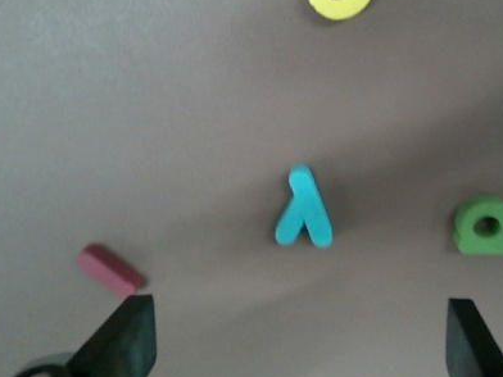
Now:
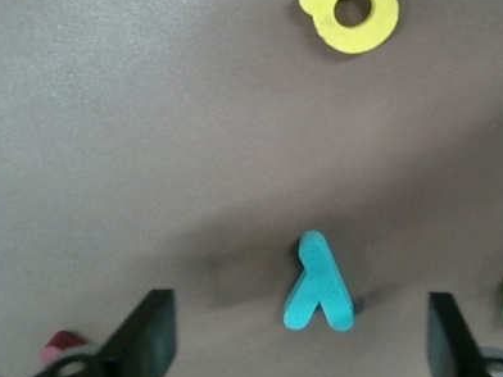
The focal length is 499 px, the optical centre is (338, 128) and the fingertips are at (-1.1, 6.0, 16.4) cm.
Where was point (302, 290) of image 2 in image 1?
[290, 212]
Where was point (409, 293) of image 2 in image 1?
[378, 218]
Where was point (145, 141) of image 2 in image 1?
[167, 87]
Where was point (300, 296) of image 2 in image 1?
[289, 217]
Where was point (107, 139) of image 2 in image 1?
[136, 84]
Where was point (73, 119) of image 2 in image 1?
[110, 69]
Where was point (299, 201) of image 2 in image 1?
[290, 139]
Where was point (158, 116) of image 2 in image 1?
[178, 66]
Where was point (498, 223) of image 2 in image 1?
[450, 163]
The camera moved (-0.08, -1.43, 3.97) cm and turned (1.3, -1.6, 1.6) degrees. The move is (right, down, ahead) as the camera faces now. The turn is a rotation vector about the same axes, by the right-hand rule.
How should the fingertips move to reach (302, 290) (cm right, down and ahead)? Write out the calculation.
Match in image 1: (290, 212)
Lens distortion: small
With the camera's turn undone = (290, 212) rotated by (-1.3, 1.6, -1.6) degrees = (306, 225)
Parallax in y = 225 - 290 = -65 px
Pixels from centre = 225 - 128 = 97 px
Depth = (focal length × move down - pixels from centre × move ahead) / parallax = (499 × (-1.43) - 97 × 3.97) / (-65) = (-713.57 - 385.09) / (-65) = -1098.66 / (-65) = 16.9 cm
Right of the camera = (x - centre x) × depth / focal length = (302 - 338) × 16.9 / 499 = -1.2 cm
Down from the camera = (y - centre y) × depth / focal length = (290 - 128) × 16.9 / 499 = 5.5 cm
Offset = (right, down, depth) - fingertips = (-1.2, 5.5, 16.9) - (-1.1, 6.0, 16.4) = (-0.1, -0.5, 0.5) cm
Would closing now pinch that exact spot? maybe
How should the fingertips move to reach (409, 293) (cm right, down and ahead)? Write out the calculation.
Match in image 1: (378, 218)
Lens distortion: small
With the camera's turn undone = (378, 218) rotated by (-1.3, 1.6, -1.6) degrees = (395, 229)
Parallax in y = 229 - 293 = -64 px
Pixels from centre = 229 - 128 = 101 px
Depth = (focal length × move down - pixels from centre × move ahead) / parallax = (499 × (-1.43) - 101 × 3.97) / (-64) = (-713.57 - 400.97) / (-64) = -1114.54 / (-64) = 17.4 cm
Right of the camera = (x - centre x) × depth / focal length = (409 - 338) × 17.4 / 499 = 2.5 cm
Down from the camera = (y - centre y) × depth / focal length = (293 - 128) × 17.4 / 499 = 5.8 cm
Offset = (right, down, depth) - fingertips = (2.5, 5.8, 17.4) - (-1.1, 6.0, 16.4) = (3.6, -0.2, 1.0) cm
Would closing now pinch that exact spot? maybe
